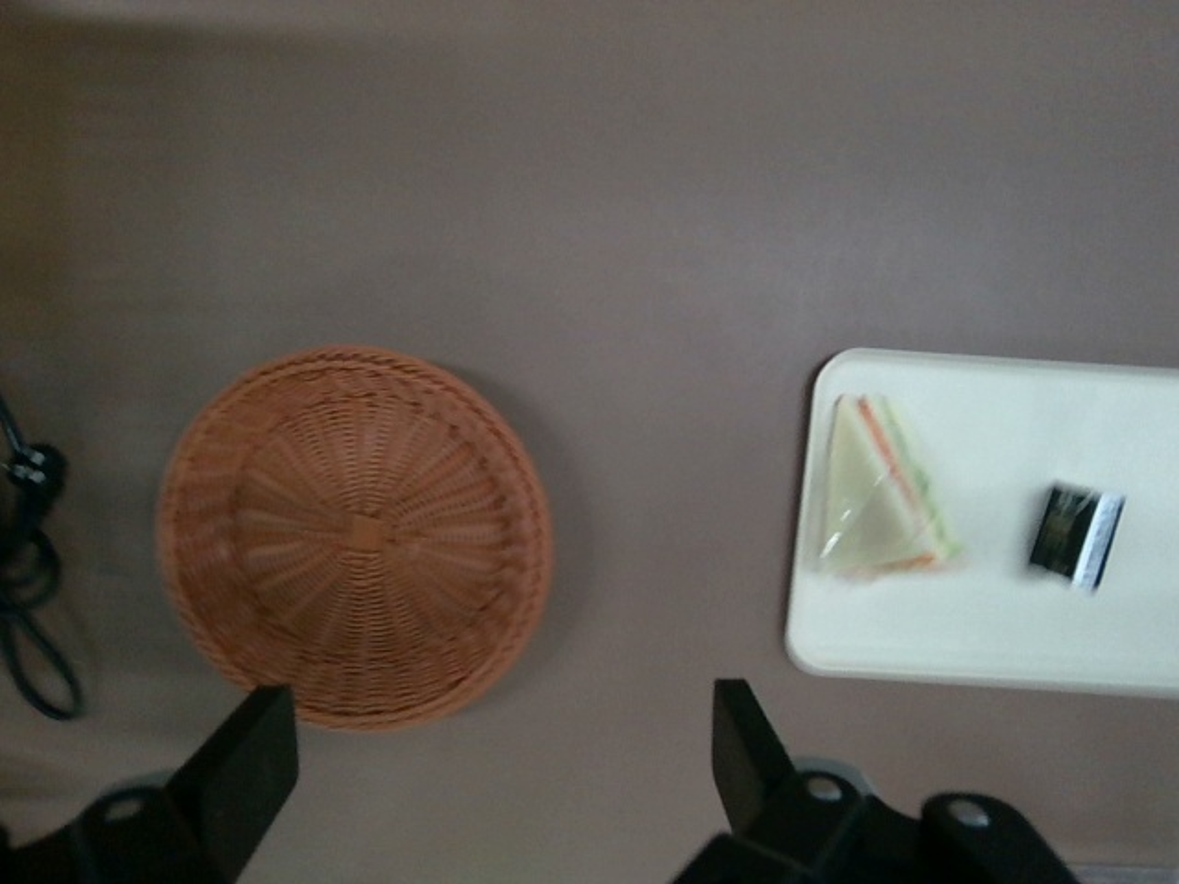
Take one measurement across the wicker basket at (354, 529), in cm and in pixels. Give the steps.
Physical size ≈ 29.1 cm
Edges: (179, 445), (534, 627)
Size in pixels = √((534 − 179)² + (627 − 445)²) = 399 px
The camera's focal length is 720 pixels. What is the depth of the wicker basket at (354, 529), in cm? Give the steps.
Depth = focal length × physical size ÷ size in pixels = 720 × 29.1 ÷ 399 = 52.5 cm
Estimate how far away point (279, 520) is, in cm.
56.4
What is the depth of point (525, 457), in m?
0.52
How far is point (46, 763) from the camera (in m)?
0.60
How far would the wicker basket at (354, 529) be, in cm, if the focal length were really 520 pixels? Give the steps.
Depth = focal length × physical size ÷ size in pixels = 520 × 29.1 ÷ 399 = 37.9 cm
